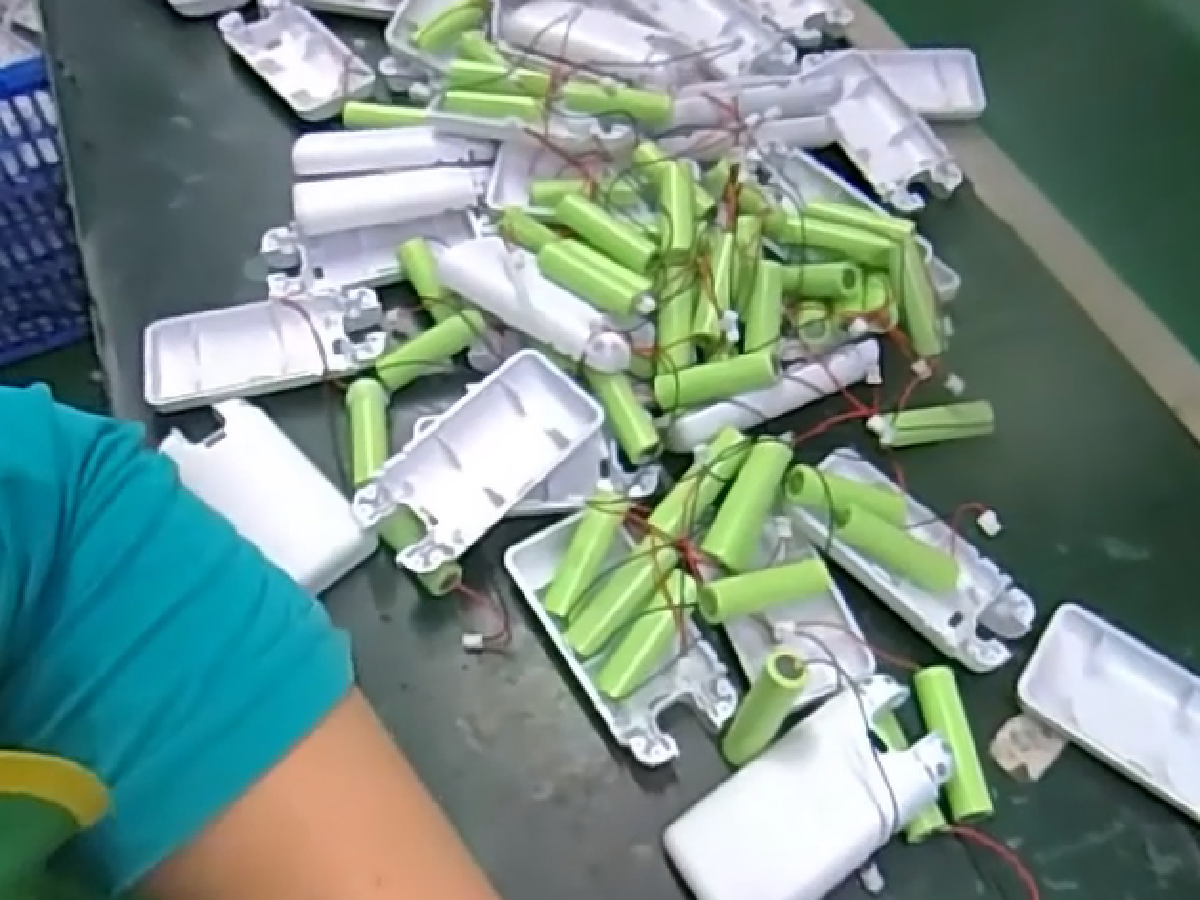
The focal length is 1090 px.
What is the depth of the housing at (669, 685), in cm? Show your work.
Edges: (535, 533), (678, 757)
Actual span ≈ 9.5 cm
Apparent span = √((678 - 535)² + (757 - 533)²) = 266 px
Distance from the camera = focal length × actual span / apparent span = 1090 × 9.5 / 266 = 38.9 cm
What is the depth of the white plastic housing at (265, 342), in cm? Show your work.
Edges: (143, 369), (383, 321)
Actual span ≈ 10.4 cm
Apparent span = √((383 - 143)² + (369 - 321)²) = 245 px
Distance from the camera = focal length × actual span / apparent span = 1090 × 10.4 / 245 = 46.3 cm
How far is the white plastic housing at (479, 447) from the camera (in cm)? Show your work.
Edges: (397, 561), (584, 389)
Actual span ≈ 9.8 cm
Apparent span = √((584 - 397)² + (561 - 389)²) = 254 px
Distance from the camera = focal length × actual span / apparent span = 1090 × 9.8 / 254 = 42.1 cm
